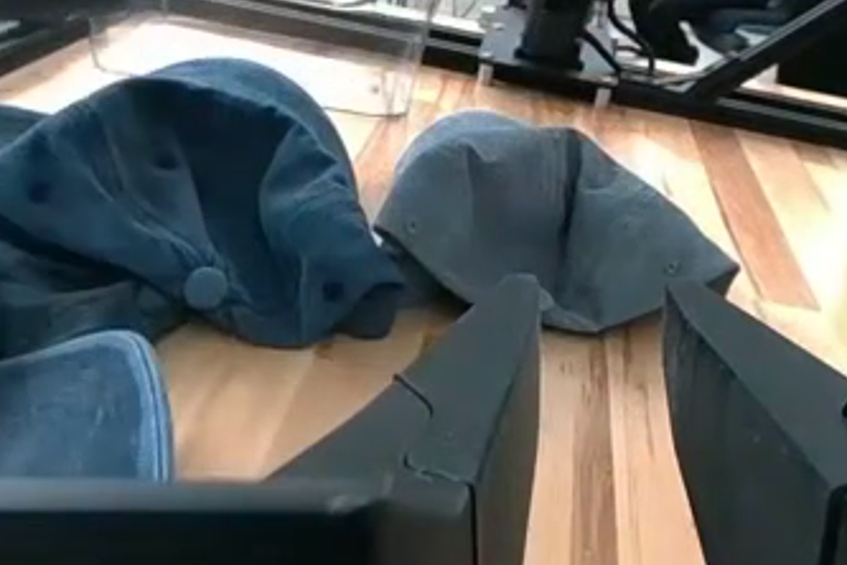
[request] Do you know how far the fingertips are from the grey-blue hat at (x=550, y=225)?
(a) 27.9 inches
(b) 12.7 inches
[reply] b
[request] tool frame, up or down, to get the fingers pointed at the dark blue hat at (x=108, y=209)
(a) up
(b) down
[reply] b
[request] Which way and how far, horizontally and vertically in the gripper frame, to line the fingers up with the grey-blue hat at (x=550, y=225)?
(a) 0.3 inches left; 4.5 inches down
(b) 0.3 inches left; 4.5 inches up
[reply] a
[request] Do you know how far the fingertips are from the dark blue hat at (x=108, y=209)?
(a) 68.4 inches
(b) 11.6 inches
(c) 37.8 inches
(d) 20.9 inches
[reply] b
